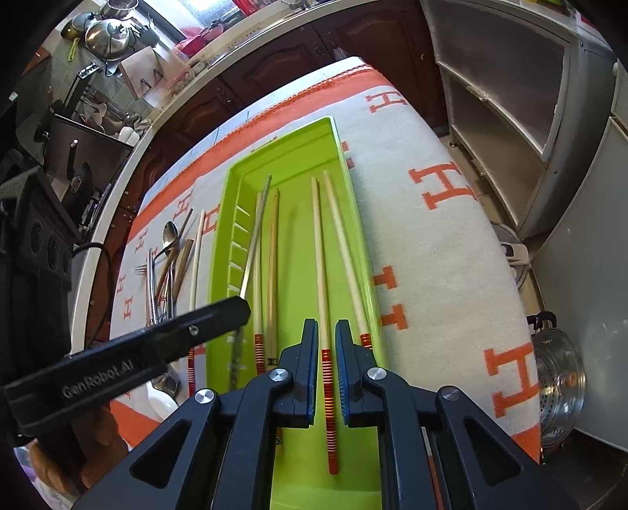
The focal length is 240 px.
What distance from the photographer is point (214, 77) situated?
57.0 cm

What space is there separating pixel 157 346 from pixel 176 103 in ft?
3.206

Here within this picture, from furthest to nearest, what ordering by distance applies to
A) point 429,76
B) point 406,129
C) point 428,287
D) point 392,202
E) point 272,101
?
point 429,76
point 272,101
point 406,129
point 392,202
point 428,287

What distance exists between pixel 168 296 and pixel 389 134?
0.323 metres

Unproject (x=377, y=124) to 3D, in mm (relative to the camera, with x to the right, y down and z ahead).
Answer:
(56, -154, 218)

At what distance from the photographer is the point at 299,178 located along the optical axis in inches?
9.08

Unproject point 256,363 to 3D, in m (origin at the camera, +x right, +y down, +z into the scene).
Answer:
(-0.053, 0.073, 0.171)

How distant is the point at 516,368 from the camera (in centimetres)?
10.0

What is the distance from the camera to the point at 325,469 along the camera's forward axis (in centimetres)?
12.3

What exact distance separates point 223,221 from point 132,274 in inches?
14.07

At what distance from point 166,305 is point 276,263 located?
18.3 cm

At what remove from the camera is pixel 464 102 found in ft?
1.935

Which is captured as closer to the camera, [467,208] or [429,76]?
[467,208]

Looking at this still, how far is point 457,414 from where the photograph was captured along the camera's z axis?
55 millimetres

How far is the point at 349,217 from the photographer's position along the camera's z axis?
189 millimetres

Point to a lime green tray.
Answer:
[338,157]

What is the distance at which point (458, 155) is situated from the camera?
83.2 cm

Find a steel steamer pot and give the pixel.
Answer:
[557, 373]

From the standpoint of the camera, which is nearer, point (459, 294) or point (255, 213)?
point (459, 294)
